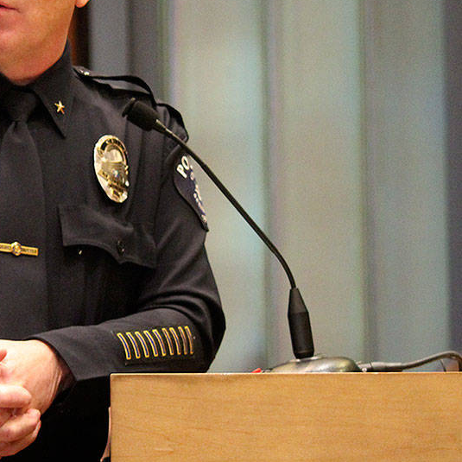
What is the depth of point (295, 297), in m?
4.834
